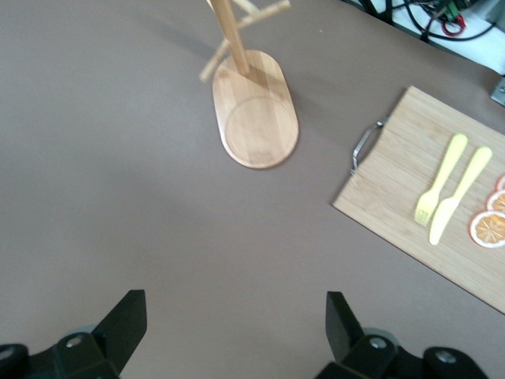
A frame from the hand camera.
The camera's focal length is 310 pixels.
fingers-to-wooden cutting board located at (379,197) vertical offset, gripper frame (millimeters): up 26
the wooden cutting board located at (379,197) depth value (millimeters): 497
the wooden cutting board located at (379,197) offset from gripper (L/R) (millimeters): right 213
